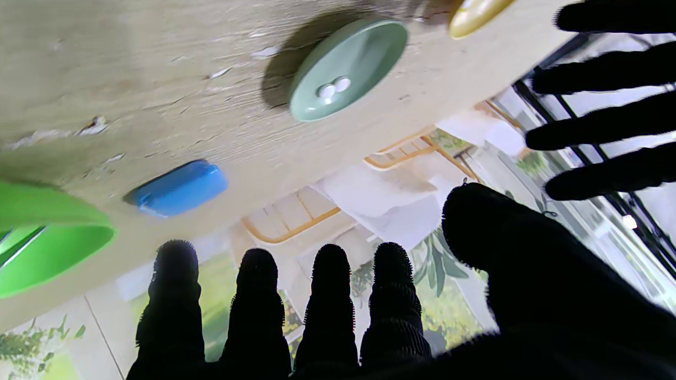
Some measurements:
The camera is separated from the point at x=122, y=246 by 0.319 m.
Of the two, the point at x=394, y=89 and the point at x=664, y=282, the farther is the point at x=664, y=282.
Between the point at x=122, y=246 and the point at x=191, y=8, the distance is 0.292 m.
